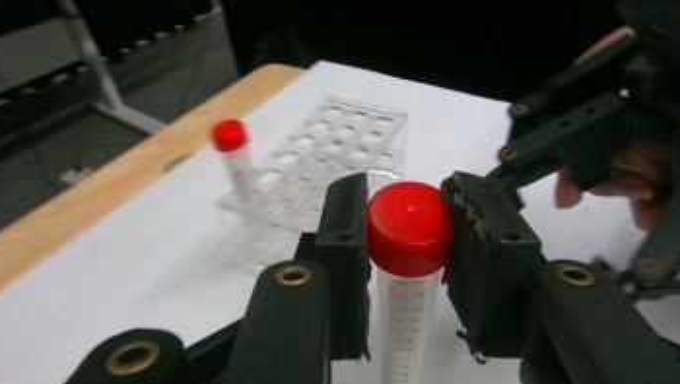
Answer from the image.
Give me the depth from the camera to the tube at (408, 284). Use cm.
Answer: 8.9
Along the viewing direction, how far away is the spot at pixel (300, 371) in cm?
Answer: 5.2
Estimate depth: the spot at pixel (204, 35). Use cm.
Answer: 233.2
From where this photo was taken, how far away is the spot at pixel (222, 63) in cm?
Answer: 206.3
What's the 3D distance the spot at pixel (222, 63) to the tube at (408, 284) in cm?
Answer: 215.2
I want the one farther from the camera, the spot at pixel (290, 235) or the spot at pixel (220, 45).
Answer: spot at pixel (220, 45)
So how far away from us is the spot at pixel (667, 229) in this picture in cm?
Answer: 12.4
